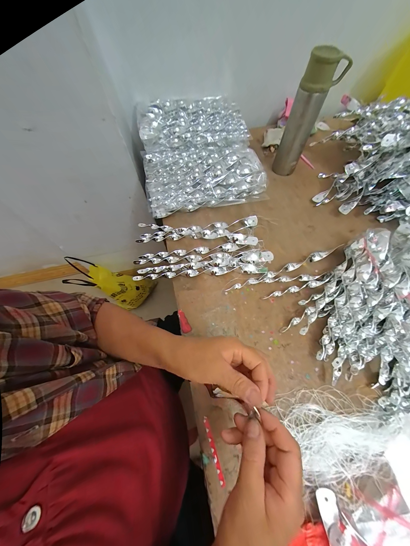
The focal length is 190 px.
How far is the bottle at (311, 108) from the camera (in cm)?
47.1
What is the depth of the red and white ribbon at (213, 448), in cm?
28.7
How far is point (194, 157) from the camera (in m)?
0.468
